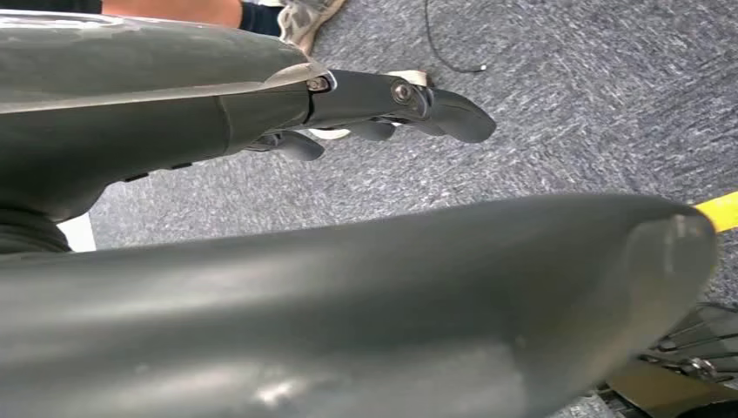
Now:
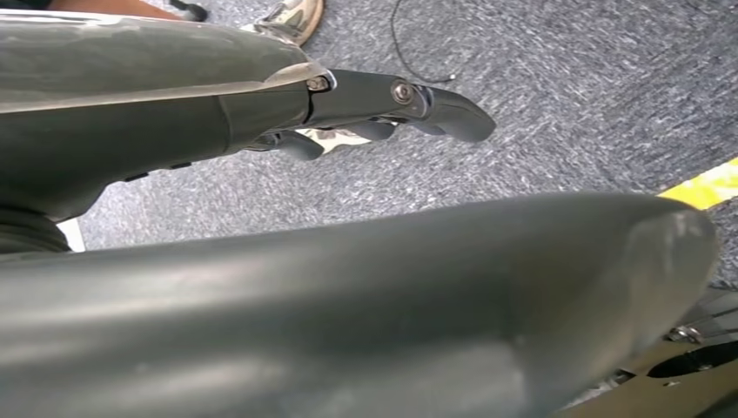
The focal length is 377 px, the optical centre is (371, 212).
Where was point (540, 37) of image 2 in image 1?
[583, 31]
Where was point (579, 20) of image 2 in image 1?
[628, 16]
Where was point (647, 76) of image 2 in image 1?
[692, 83]
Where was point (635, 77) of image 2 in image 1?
[679, 83]
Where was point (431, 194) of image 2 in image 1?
[445, 189]
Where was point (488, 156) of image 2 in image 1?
[510, 154]
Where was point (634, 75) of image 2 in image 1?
[679, 81]
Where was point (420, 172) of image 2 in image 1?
[437, 165]
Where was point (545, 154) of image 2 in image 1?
[570, 157]
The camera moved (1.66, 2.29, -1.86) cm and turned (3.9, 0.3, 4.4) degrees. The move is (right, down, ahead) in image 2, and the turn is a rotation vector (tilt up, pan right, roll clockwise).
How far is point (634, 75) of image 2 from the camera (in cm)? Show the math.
Match in image 1: (679, 81)
Lens distortion: small
Without the rotation = (679, 81) rotated by (-3.9, -0.3, -4.4) degrees = (659, 87)
Disparity in x = 659 − 634 = 25 px
Pixels from centre = 659 − 371 = 288 px
Depth = (focal length × move right − pixels from centre × move ahead) / disparity = (377 × 1.66 − 288 × (-1.86)) / 25 = (625.82 − (-535.68)) / 25 = 1161.5 / 25 = 46.5 cm
